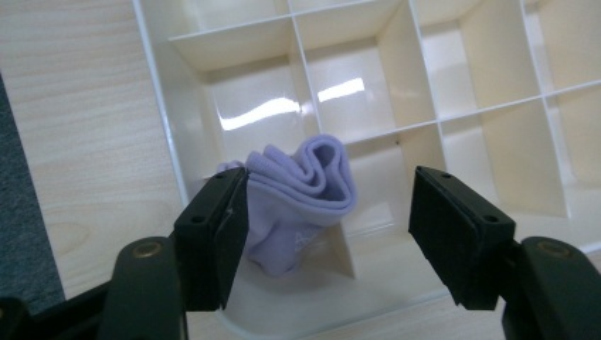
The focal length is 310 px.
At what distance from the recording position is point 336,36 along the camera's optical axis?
177 mm

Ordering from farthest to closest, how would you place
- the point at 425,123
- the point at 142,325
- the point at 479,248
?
the point at 425,123, the point at 479,248, the point at 142,325

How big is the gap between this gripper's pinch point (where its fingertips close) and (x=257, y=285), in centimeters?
6.4

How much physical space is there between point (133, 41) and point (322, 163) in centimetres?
14.0

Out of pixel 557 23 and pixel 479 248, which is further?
pixel 557 23

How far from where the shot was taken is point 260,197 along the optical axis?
116 millimetres

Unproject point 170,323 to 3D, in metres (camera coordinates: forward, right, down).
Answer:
(0.049, -0.021, 0.025)

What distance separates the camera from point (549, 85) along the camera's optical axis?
20.5cm

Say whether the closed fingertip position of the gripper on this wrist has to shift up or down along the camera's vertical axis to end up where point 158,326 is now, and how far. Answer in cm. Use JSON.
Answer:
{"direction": "down", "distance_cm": 1.7}

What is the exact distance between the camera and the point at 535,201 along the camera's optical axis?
6.76 inches

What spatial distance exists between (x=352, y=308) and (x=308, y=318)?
0.058 ft

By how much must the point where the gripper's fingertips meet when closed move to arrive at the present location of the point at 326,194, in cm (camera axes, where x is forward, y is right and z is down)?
(0.8, 0.1, 0.2)

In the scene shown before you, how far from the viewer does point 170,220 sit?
0.182 metres

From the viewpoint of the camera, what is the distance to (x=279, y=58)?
186mm

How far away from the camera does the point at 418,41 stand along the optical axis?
146 millimetres

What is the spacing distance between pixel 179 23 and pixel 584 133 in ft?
0.827

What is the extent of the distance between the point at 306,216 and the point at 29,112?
17.3 cm

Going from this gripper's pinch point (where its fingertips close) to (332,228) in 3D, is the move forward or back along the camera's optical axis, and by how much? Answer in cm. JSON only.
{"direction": "forward", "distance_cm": 5.7}

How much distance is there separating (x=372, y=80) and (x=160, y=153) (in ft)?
0.446

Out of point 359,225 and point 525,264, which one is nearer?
point 525,264

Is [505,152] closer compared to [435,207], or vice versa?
[435,207]

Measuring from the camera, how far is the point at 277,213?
0.417ft

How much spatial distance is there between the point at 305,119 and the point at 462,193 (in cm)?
11.1

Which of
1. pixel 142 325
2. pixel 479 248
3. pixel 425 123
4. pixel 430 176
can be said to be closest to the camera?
pixel 142 325

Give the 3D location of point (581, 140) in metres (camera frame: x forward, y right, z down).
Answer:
(0.196, 0.180, -0.019)

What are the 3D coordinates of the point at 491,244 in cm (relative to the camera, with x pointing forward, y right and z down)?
(6.8, 4.3, 1.7)

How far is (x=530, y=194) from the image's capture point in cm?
17.3
